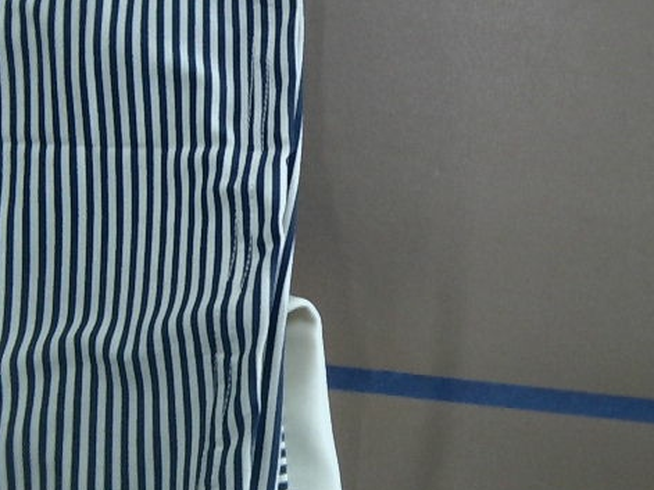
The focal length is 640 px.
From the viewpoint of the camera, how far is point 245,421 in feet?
0.772

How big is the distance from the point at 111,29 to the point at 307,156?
3.65 inches

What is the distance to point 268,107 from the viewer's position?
0.859 feet

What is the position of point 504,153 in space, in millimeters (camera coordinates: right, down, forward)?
(75, -39, 274)

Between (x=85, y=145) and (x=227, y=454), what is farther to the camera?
(x=85, y=145)

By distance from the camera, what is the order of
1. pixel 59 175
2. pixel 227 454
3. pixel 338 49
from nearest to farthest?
1. pixel 227 454
2. pixel 59 175
3. pixel 338 49

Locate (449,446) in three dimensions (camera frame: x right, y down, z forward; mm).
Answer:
(49, 81, 258)

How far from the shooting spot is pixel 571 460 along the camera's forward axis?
0.259 metres

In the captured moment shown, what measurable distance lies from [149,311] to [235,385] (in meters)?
0.044

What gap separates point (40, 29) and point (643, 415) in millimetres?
290

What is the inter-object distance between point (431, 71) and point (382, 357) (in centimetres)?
12.4

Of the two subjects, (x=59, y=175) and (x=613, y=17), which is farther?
(x=613, y=17)

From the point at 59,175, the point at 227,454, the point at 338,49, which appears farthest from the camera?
the point at 338,49

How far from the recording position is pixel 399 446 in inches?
10.12

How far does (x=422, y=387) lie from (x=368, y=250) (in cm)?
6.0

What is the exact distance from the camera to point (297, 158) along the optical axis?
25.8cm

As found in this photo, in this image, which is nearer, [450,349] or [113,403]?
[113,403]

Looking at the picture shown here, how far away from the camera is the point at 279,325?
0.238 meters

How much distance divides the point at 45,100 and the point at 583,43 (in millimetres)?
228

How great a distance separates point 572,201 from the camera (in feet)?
0.894

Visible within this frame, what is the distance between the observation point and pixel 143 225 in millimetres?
253

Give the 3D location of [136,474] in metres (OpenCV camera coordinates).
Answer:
(-0.072, 0.087, 0.241)

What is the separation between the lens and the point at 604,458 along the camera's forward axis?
0.259 m
